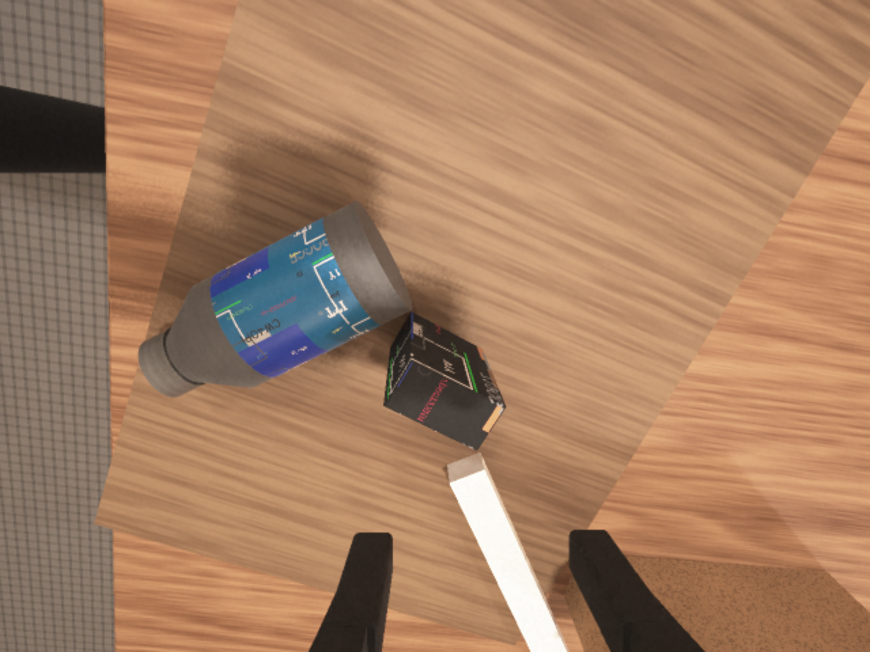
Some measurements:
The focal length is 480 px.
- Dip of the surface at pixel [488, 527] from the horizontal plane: 0 deg
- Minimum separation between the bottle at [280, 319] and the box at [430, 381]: 0.8 centimeters
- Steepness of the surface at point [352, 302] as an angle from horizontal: 16 deg
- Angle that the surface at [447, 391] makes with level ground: 0 deg
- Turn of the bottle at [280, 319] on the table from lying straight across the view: 26 deg
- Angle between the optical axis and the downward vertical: 18 deg
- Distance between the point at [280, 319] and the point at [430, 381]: 6.4 centimeters
